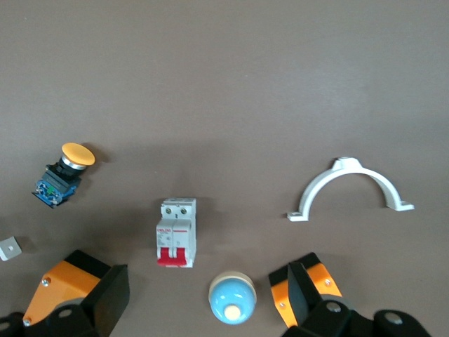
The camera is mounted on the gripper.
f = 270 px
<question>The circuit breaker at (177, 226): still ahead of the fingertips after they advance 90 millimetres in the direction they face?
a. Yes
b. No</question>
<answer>a</answer>
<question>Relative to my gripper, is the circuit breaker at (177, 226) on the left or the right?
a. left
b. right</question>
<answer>a</answer>
